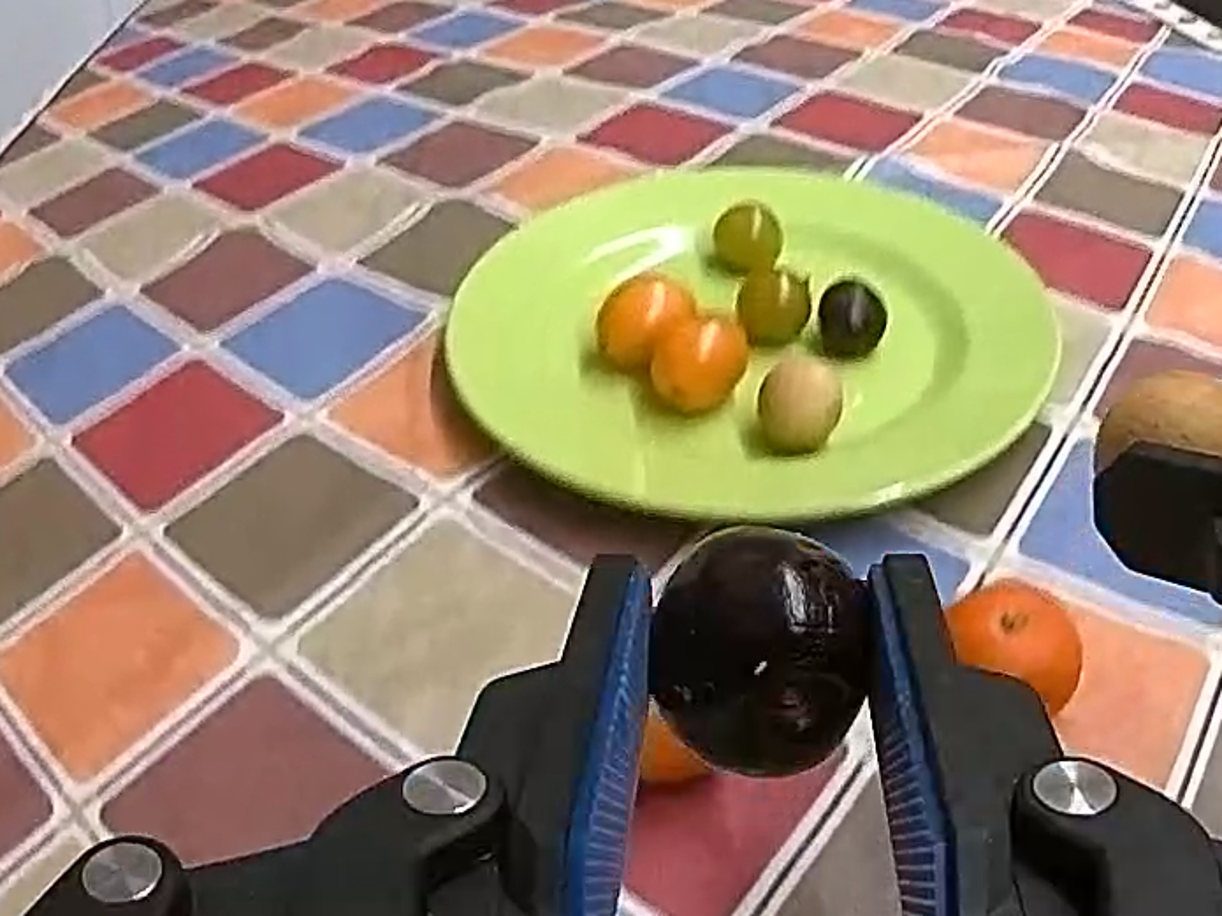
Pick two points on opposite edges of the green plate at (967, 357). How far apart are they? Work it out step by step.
Real size ~ 21.1 cm
Opposite edges: (445, 339), (1059, 352)
Size in pixels = sqrt((1059 - 445)**2 + (352 - 339)**2) = 614 px
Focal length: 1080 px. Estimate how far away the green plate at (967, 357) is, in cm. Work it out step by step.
Depth = focal length * real size / size in pixels = 1080 * 21.1 / 614 = 37.1 cm
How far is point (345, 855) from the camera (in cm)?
7.0
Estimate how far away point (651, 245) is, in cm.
44.1
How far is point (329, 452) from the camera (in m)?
0.342
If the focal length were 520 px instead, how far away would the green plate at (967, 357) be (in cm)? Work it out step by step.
Depth = focal length * real size / size in pixels = 520 * 21.1 / 614 = 17.9 cm
